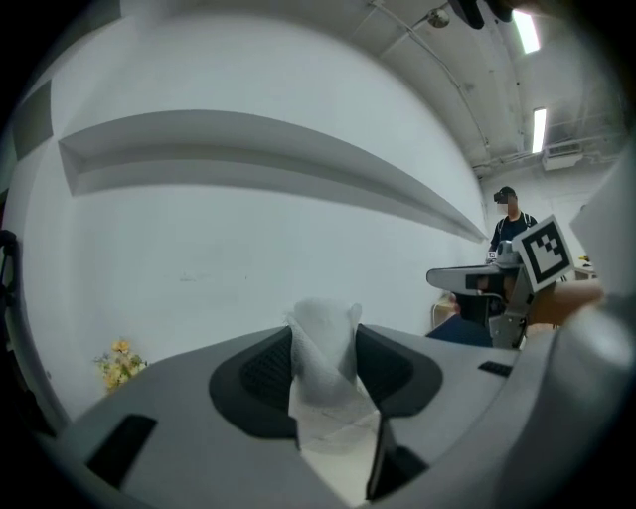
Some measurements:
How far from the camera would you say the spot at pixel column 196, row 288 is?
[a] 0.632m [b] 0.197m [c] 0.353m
c
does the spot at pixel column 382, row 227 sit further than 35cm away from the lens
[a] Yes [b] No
a
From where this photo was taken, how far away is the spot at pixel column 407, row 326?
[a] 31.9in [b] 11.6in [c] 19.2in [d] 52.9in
a
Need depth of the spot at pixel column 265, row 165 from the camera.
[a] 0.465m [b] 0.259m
a
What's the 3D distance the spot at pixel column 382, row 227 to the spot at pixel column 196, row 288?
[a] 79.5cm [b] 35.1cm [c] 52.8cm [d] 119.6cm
a
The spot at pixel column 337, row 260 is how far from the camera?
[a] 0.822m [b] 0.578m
b
